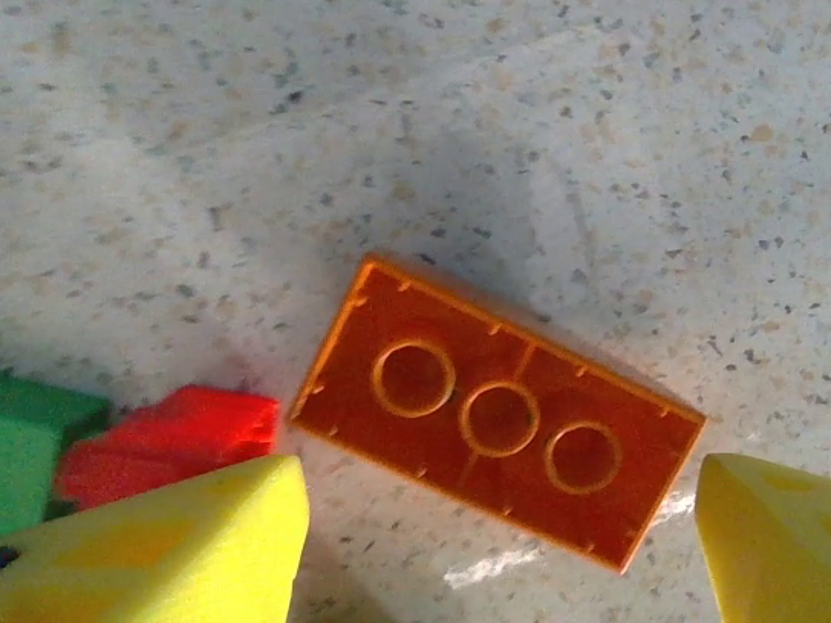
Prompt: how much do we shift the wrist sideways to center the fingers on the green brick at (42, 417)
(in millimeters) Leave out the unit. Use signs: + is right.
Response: -82

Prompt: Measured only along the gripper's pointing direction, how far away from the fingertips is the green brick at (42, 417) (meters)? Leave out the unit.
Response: 0.014

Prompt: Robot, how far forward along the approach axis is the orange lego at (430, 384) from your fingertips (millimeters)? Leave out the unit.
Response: 10

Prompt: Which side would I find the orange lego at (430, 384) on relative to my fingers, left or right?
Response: left

